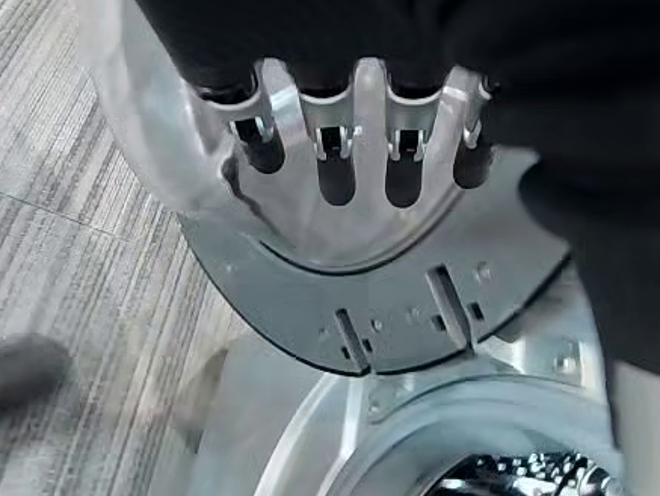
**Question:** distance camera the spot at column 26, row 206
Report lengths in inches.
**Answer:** Estimated at 23.0 in.

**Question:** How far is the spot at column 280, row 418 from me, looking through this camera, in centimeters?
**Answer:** Roughly 45.3 cm.

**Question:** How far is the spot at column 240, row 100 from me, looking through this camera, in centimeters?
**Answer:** I'd estimate 13.3 cm.

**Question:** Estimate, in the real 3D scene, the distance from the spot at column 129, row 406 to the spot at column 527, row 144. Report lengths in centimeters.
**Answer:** Around 60.8 cm.

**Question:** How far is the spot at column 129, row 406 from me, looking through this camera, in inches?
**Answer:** Its depth is about 22.7 in.

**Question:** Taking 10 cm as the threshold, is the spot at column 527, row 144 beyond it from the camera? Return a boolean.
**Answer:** false

